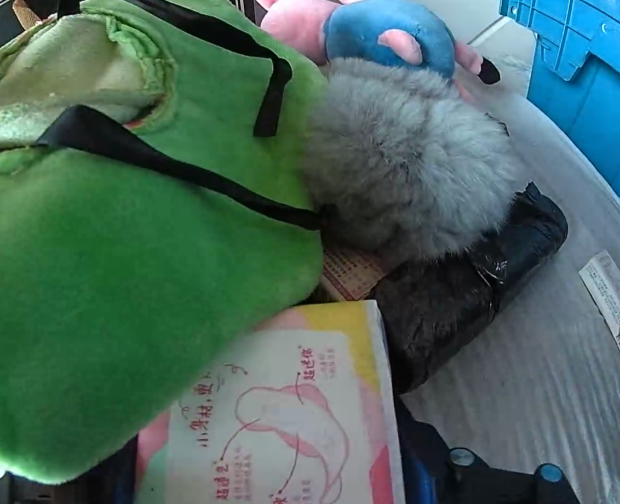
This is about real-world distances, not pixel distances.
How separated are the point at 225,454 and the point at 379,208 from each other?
0.09 meters

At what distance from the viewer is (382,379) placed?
8.3cm

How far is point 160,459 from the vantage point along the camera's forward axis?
64 millimetres

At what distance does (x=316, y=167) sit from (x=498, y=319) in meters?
0.11

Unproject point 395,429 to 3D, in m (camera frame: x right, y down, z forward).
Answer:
(0.023, 0.044, 0.074)

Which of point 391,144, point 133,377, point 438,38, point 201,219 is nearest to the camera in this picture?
point 133,377

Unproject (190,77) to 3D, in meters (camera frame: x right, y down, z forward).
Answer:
(-0.039, -0.063, 0.101)

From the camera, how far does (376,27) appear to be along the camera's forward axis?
19.8cm

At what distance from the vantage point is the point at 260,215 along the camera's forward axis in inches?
3.82

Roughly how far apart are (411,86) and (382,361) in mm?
124

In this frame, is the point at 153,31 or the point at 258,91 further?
the point at 258,91

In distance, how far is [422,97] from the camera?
4.43 inches

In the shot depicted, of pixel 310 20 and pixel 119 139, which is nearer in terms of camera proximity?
pixel 119 139

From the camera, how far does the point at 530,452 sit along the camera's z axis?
103 millimetres

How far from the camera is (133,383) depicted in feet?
0.18

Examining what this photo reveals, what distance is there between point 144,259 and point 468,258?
0.363 ft

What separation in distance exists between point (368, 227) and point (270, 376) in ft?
0.20

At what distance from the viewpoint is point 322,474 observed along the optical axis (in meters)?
0.07

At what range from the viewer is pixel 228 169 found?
0.10 meters

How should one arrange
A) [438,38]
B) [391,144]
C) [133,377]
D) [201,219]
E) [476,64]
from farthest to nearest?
[476,64]
[438,38]
[391,144]
[201,219]
[133,377]

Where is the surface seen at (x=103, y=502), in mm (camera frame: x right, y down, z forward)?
(-45, 55, 49)

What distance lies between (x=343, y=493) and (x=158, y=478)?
0.147ft

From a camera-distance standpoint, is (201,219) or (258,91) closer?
(201,219)
